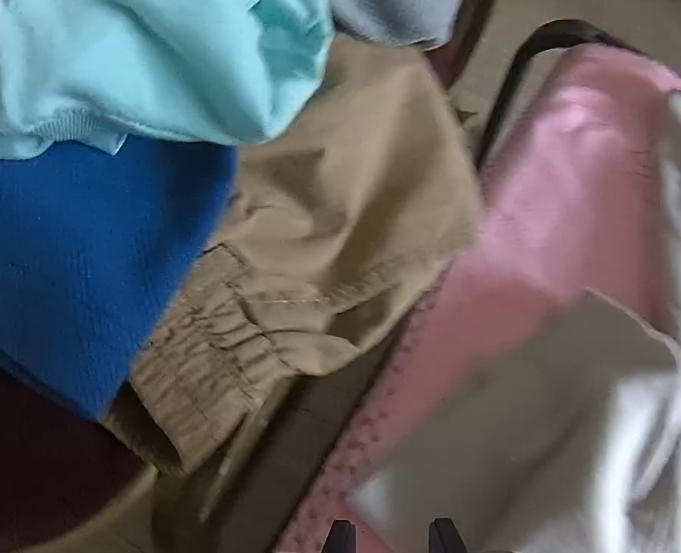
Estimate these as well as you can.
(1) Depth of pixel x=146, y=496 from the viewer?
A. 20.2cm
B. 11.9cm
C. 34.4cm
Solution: A. 20.2cm
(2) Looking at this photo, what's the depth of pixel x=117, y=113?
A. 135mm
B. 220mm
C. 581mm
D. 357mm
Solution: A. 135mm
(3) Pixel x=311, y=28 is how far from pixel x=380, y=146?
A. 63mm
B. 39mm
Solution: A. 63mm
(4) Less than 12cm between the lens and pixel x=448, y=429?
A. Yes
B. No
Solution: B. No
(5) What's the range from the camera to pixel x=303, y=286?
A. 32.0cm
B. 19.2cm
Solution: B. 19.2cm
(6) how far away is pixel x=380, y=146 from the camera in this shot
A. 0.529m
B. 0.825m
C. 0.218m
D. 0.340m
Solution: C. 0.218m
